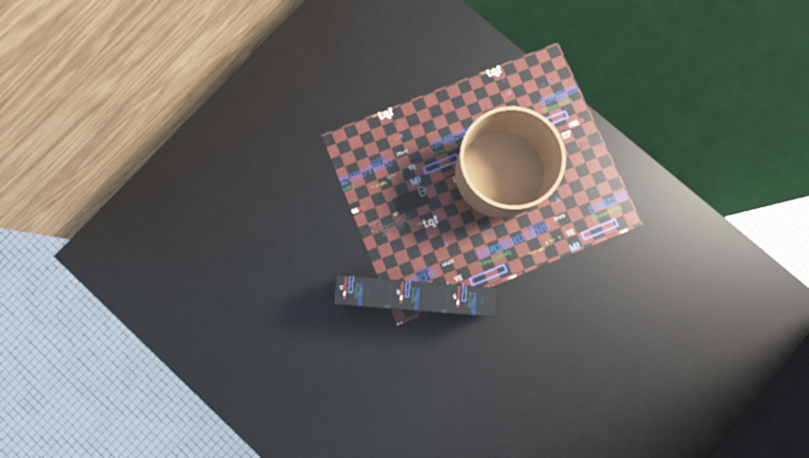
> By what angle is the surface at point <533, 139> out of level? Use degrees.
87
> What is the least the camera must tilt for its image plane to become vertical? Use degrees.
83
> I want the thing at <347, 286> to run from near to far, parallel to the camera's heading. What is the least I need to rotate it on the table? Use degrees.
84
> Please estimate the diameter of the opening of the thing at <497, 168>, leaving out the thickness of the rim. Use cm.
14.0
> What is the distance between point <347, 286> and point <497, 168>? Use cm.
30.6
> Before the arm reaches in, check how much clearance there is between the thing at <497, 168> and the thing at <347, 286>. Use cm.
11.1
